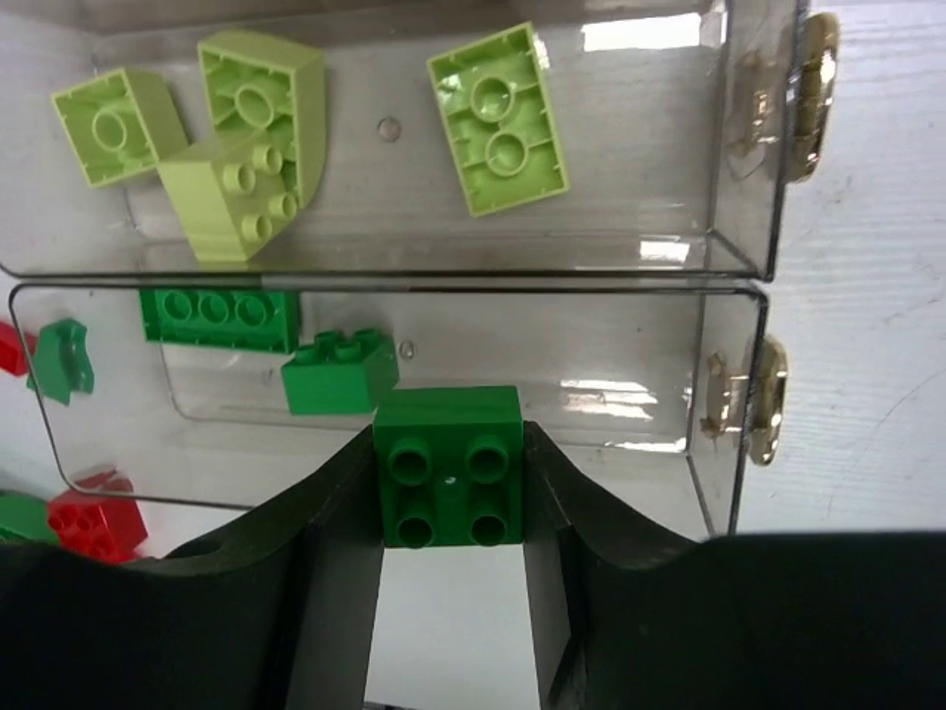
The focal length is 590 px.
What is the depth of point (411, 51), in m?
0.19
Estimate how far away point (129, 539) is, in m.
0.28
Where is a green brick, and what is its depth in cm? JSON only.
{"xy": [448, 444], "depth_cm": 12.5}
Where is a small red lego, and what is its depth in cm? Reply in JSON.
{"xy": [11, 348], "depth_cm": 25.5}
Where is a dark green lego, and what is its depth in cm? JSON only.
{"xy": [336, 376], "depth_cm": 20.3}
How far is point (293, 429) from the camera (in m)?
0.25
